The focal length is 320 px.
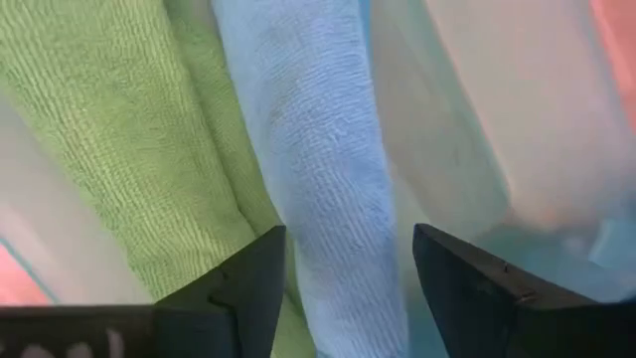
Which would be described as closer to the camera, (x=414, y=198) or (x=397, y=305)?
(x=397, y=305)

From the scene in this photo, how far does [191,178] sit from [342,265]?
0.069 meters

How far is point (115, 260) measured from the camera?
0.165 metres

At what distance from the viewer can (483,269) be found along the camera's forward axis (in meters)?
0.071

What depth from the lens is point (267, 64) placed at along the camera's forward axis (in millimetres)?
114

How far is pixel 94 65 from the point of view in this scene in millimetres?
114

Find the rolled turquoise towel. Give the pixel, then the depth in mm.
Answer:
[319, 149], 112 mm

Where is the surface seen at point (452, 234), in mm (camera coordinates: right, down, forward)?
(74, 29, 175)

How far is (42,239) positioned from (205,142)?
106mm

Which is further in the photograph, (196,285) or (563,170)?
(563,170)

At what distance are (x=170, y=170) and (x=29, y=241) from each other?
10.0 centimetres

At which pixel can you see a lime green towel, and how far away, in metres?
[109, 129], 0.118 metres

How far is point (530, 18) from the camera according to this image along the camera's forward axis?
15.9cm

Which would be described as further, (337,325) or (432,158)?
(432,158)

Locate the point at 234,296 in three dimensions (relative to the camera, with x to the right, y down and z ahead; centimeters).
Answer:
(-1.6, 2.2, 6.0)

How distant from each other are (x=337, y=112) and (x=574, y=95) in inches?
5.58

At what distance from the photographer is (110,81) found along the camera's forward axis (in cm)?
11.6

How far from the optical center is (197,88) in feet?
0.449

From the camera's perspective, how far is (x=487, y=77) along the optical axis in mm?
162
